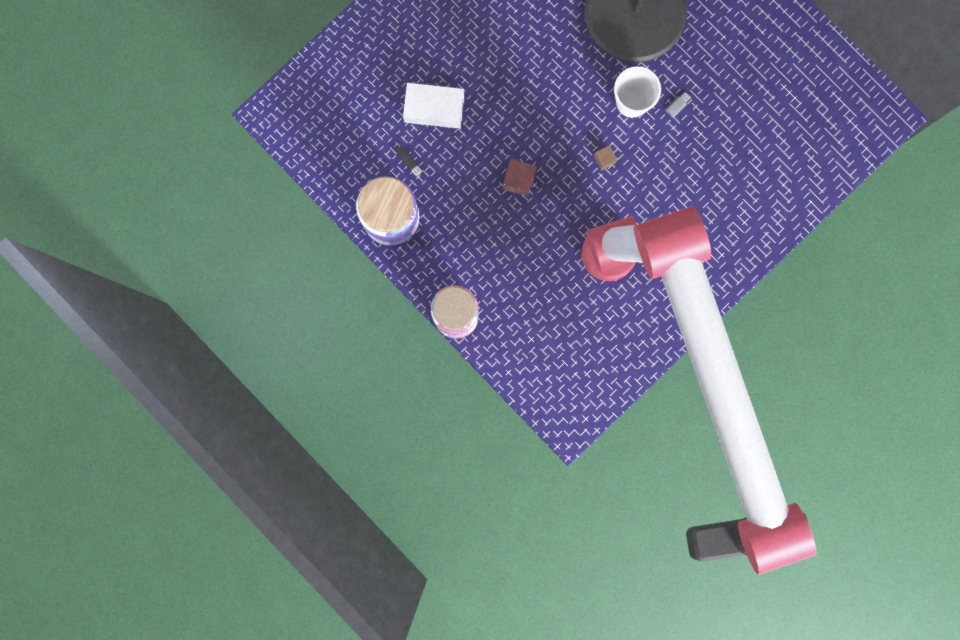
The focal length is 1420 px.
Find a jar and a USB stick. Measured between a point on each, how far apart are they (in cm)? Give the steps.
Jar: at (455, 311), depth ≈ 201.4 cm
USB stick: at (677, 105), depth ≈ 218.2 cm
Difference across the image ≈ 46.2 cm
Depth difference = 218.2 − 201.4 = 16.8 cm
Straight-line distance = √(difference across the image² + depth difference²) = √(46.2² + 16.8²) = 49.2 cm
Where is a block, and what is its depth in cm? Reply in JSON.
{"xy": [519, 177], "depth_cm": 214.2}
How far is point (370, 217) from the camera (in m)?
2.042
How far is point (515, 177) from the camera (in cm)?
214.2
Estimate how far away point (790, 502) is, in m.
2.855
